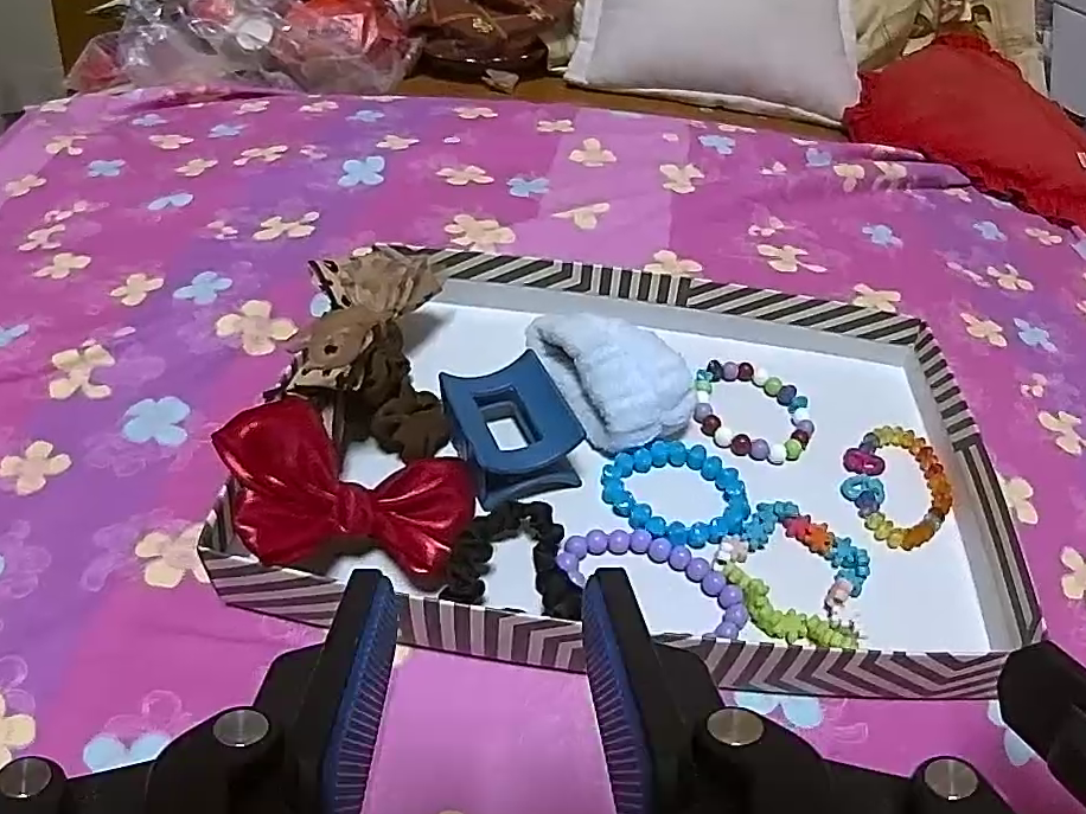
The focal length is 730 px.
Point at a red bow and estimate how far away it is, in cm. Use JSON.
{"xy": [296, 507], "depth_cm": 26.9}
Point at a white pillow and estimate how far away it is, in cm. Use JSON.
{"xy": [704, 5], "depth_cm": 84.7}
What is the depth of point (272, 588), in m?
0.250
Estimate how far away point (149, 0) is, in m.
0.727
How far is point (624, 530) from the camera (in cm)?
30.4
